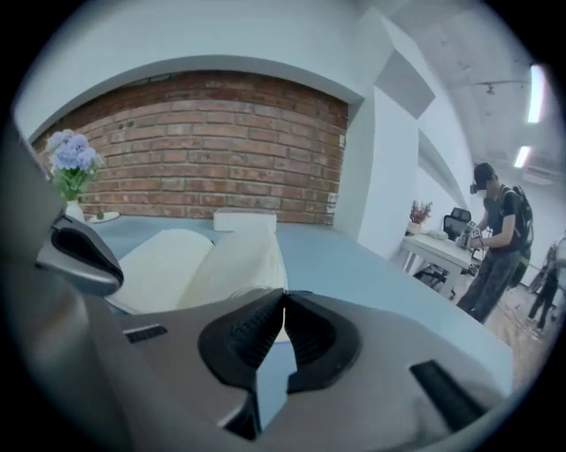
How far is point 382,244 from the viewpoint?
1.953 feet

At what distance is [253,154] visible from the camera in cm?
52.1

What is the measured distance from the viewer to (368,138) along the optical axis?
0.466 m

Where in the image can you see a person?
(494, 237)

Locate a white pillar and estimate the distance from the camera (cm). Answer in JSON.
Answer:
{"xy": [393, 177], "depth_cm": 50.2}

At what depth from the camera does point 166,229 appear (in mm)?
376

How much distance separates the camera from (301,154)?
22.45 inches

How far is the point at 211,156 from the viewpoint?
478mm

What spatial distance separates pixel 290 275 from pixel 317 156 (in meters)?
0.564

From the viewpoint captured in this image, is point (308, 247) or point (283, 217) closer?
point (308, 247)

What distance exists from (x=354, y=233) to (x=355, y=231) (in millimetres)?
14

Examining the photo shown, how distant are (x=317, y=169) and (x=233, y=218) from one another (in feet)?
1.487

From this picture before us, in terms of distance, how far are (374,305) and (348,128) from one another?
2.543ft

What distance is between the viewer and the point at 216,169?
0.498m

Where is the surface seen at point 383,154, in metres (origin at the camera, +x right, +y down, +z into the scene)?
(0.432, -0.302, 0.460)

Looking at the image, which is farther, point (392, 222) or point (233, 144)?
point (392, 222)

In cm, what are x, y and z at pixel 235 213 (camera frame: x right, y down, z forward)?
(-16.2, -3.6, 43.9)

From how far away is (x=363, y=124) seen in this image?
1.564ft

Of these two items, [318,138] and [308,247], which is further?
[318,138]
